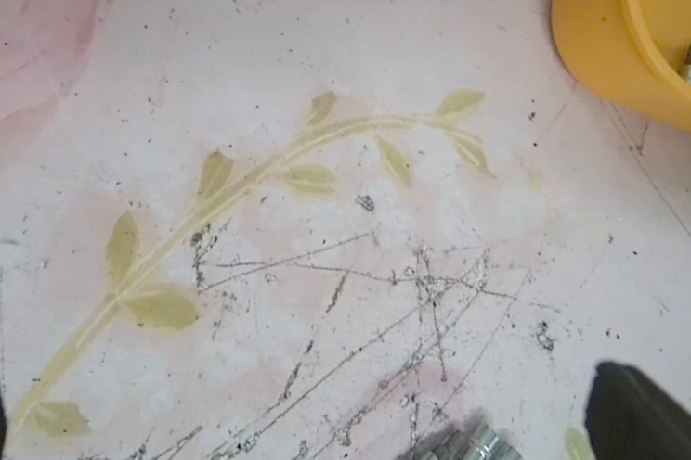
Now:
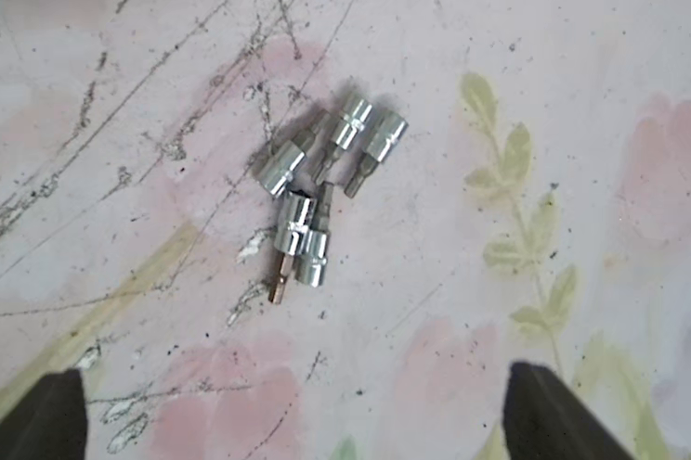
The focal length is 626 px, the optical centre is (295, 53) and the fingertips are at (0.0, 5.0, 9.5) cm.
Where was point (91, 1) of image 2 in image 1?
[311, 299]
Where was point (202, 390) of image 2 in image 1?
out of view
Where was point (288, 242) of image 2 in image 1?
out of view
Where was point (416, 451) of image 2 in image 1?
out of view
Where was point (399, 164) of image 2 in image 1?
out of view
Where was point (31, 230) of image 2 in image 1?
out of view
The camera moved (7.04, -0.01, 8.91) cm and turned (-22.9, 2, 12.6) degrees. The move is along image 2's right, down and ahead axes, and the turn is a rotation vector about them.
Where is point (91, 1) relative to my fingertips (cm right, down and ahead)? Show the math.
Match in image 1: (311, 299)
Lens distortion: small
Corrected for the turn = (311, 299) rotated by (22.9, -2, -12.6) degrees = (312, 33)
Disparity in x = 312 - 91 = 221 px
Pixels from centre = 312 - 295 = 17 px
Depth = (focal length * move right - pixels from centre * move ahead) / disparity = (626 * 7.04 - 17 * 8.91) / 221 = (4407.04 - 151.47) / 221 = 4255.57 / 221 = 19.3 cm
Right of the camera = (x - centre x) * depth / focal length = (91 - 295) * 19.3 / 626 = -6.3 cm
Down from the camera = (y - centre y) * depth / focal length = (1 - 53) * 19.3 / 626 = -1.6 cm
From the fingertips = (right, down, depth) - fingertips = (-6.3, -1.6, 19.3) - (0.0, 5.0, 9.5) = (-6.3, -6.6, 9.8) cm
If I closed now, would that point be between the fingertips? no
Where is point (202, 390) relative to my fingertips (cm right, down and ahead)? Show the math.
Match in image 1: out of view, so can't triangulate
Depth: about 22.0 cm
Right of the camera: about -3.2 cm
Down from the camera: about 11.1 cm
From the fingertips = (right, down, depth) - fingertips = (-3.2, 11.1, 22.0) - (0.0, 5.0, 9.5) = (-3.2, 6.1, 12.5) cm
If I closed now, would that point be between the fingertips? no
